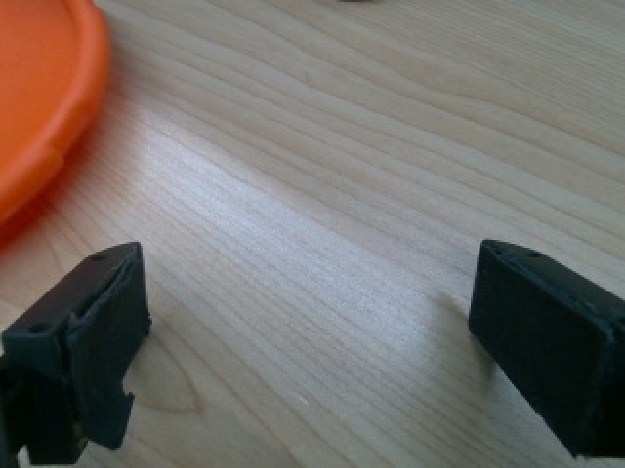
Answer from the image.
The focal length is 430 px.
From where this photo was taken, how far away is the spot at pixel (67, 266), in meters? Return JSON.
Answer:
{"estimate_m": 0.107}
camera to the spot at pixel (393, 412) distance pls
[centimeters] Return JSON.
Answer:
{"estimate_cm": 9.7}
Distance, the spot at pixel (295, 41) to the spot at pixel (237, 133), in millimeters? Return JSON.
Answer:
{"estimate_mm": 48}
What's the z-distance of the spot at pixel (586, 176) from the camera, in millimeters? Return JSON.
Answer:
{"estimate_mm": 134}
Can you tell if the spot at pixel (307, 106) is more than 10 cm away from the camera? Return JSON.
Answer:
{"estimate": true}
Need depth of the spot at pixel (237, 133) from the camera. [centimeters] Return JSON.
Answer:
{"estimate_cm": 13.2}
